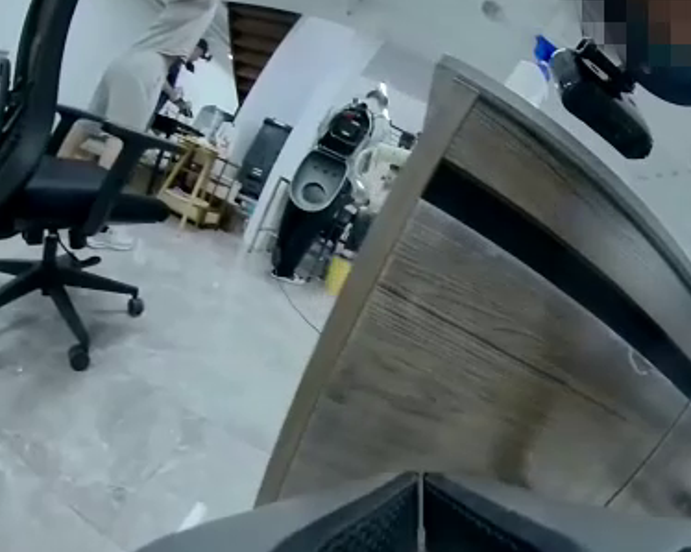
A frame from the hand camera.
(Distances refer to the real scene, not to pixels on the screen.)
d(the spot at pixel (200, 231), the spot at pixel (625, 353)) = 2902 mm.
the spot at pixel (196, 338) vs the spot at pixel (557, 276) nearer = The spot at pixel (557, 276).
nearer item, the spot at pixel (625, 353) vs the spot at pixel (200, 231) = The spot at pixel (625, 353).
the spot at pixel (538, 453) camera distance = 174 mm.
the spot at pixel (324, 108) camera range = 2701 mm.
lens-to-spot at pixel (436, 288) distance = 176 mm.
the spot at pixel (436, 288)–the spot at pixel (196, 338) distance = 1092 mm.
